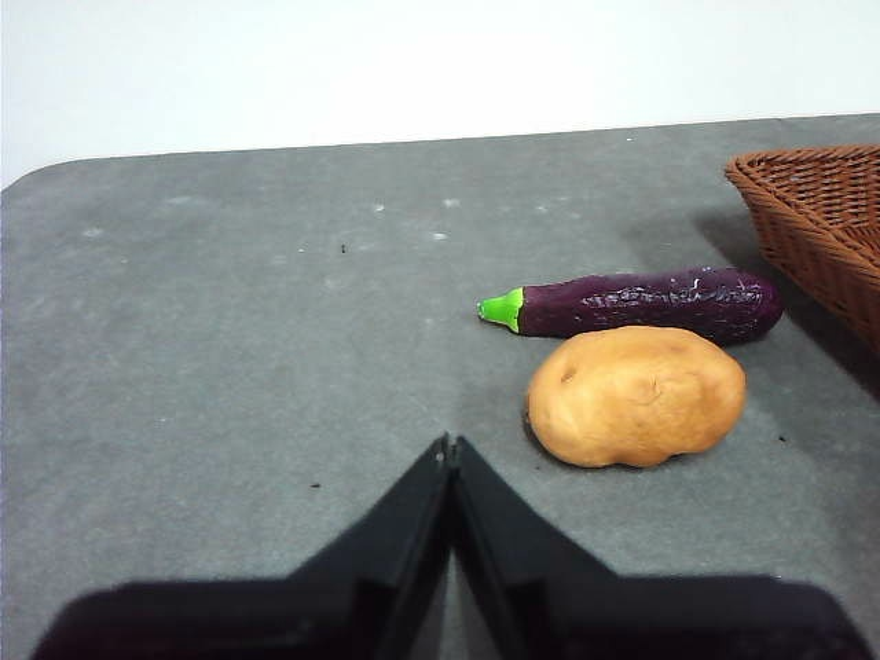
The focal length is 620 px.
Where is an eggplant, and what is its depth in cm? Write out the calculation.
Location: (729, 305)
Endpoints: (500, 296), (783, 308)
Span in pixels = √((783 - 500)² + (308 - 296)²) = 283 px
Actual span ≈ 15.9 cm
Distance = focal length × actual span / span in pixels = 620 × 15.9 / 283 = 34.8 cm
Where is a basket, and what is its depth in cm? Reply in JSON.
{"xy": [829, 244], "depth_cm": 33.7}
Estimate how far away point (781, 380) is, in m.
0.338
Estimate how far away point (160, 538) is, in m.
0.260
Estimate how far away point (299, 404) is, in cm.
32.9
